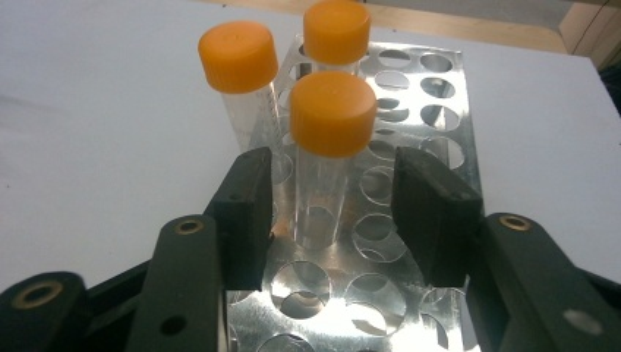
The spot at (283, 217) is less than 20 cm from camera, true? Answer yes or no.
yes
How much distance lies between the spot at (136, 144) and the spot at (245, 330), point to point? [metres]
0.195
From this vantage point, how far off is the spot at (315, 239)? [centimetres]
10.6
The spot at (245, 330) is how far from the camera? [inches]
3.7
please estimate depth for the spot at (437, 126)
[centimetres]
14.9
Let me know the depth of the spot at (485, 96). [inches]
11.1
